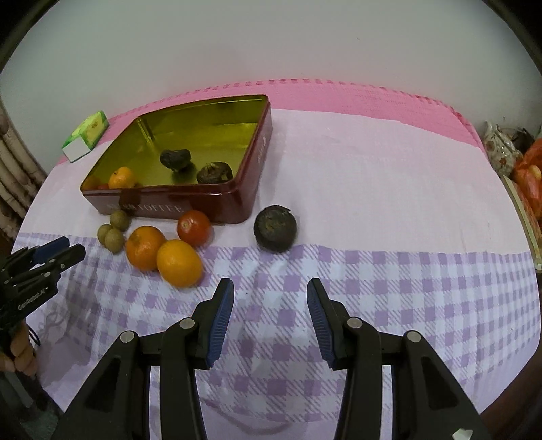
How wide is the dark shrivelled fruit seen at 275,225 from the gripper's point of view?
~3.5 cm
